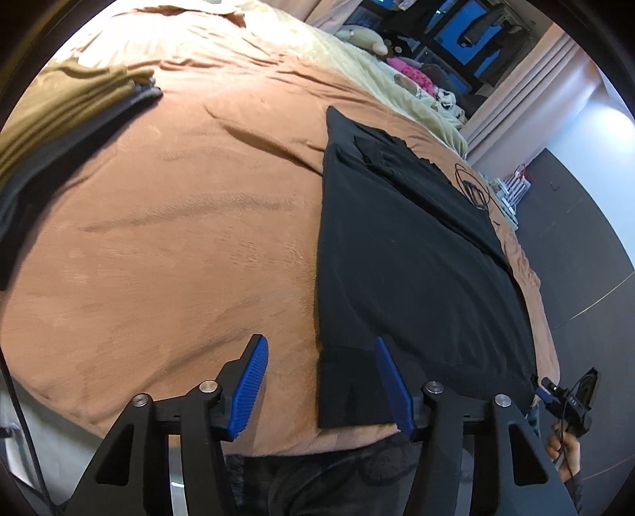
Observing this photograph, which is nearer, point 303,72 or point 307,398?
point 307,398

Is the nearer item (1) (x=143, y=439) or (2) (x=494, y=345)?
(1) (x=143, y=439)

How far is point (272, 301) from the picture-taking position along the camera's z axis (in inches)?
6.46

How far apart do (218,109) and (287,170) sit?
0.534 ft

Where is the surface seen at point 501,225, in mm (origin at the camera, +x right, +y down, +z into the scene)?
(735, -195, 763)

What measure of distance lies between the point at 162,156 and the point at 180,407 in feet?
0.734

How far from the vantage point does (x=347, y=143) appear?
37.8 cm

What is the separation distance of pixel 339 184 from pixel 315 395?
226 mm

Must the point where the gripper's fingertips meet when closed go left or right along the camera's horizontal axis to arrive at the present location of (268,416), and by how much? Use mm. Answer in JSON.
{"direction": "left", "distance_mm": 29}

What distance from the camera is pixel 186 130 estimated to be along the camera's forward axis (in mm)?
215

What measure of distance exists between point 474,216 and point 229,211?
602 mm

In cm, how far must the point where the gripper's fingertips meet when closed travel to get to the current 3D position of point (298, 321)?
3.8

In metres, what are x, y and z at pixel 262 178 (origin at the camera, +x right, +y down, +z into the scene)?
(-0.056, -0.096, 0.228)

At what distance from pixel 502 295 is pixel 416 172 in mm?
315

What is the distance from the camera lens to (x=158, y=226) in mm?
149

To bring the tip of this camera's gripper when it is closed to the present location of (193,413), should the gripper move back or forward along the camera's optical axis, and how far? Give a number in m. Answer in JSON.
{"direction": "back", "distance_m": 0.071}

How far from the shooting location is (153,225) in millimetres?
146

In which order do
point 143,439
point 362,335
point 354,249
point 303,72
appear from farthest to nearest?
1. point 303,72
2. point 354,249
3. point 362,335
4. point 143,439

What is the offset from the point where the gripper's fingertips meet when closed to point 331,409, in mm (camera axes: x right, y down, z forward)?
(9, 49, 5)

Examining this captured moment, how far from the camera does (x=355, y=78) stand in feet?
2.414

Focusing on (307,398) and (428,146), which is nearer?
(307,398)

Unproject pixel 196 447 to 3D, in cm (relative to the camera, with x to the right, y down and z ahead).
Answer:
(-3.3, 4.6, 4.7)

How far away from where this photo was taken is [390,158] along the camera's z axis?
41.9 cm

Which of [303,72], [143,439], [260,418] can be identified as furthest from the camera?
[303,72]

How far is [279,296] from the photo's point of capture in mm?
169

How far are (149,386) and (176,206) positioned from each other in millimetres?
133

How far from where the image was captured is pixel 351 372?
15.0 cm
